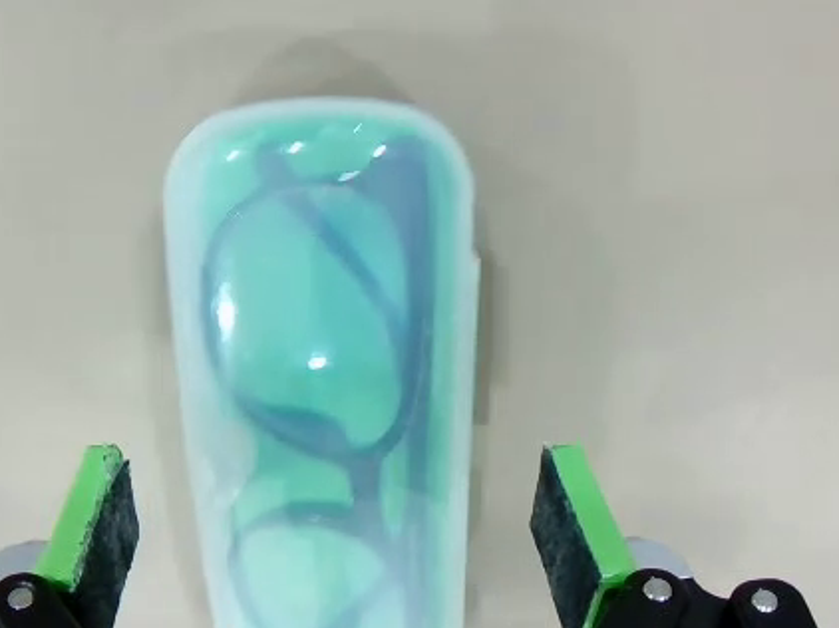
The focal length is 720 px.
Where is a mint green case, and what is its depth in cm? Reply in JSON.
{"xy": [317, 388], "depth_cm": 14.9}
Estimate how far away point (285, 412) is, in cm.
15.1
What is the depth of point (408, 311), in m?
0.148
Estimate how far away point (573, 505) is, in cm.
11.8
